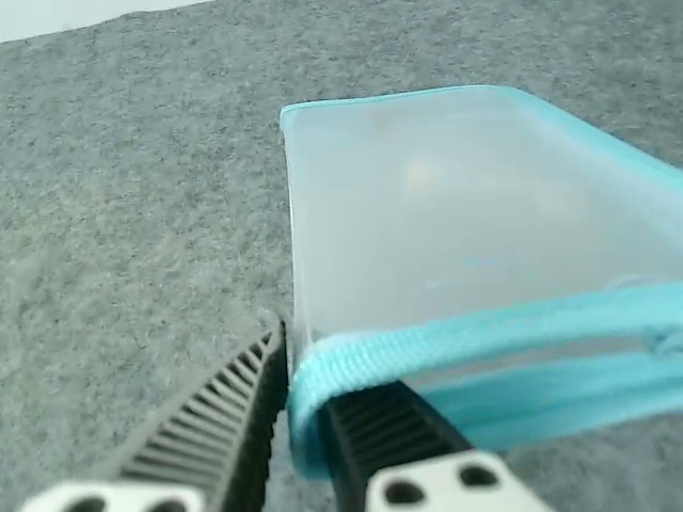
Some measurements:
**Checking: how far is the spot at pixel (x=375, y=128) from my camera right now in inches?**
9.7

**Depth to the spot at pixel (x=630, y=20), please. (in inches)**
11.5

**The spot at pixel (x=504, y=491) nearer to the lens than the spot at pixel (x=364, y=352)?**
Yes

